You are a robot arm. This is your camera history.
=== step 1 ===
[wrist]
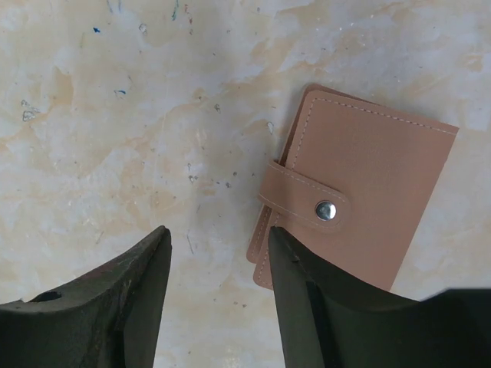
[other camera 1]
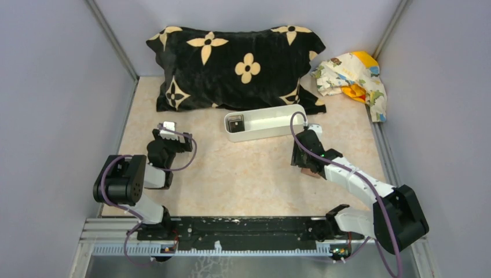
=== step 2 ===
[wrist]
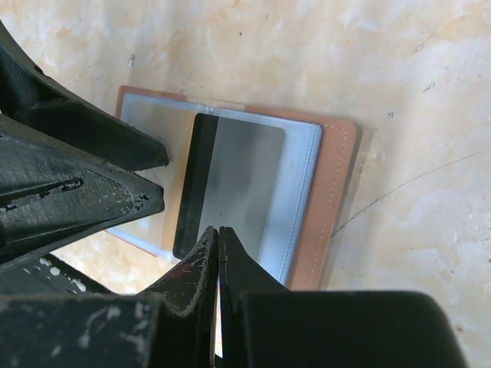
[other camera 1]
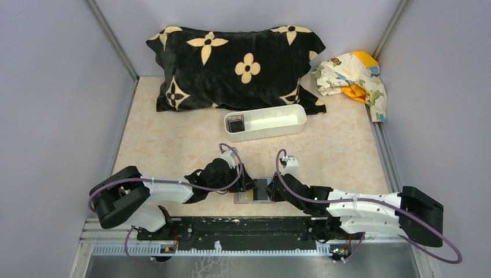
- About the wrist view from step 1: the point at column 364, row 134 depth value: 158 millimetres
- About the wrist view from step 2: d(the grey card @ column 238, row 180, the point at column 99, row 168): 70 millimetres
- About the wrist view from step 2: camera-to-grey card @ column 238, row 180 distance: 175 millimetres
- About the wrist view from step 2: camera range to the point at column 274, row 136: 164 millimetres
